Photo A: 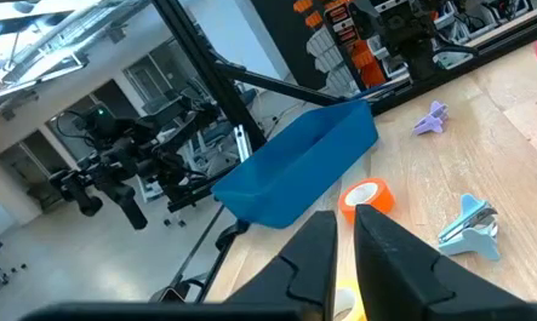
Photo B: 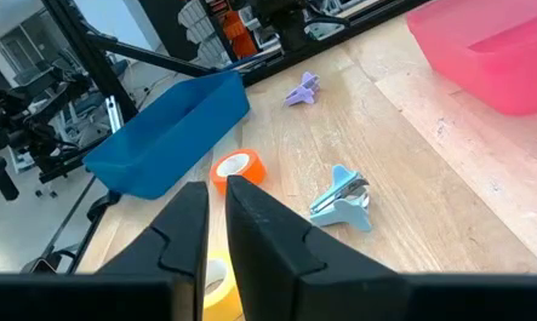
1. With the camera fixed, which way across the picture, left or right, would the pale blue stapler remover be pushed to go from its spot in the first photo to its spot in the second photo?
left
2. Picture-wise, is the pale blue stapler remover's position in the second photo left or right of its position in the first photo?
left
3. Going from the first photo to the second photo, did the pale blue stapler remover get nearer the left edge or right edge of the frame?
left edge
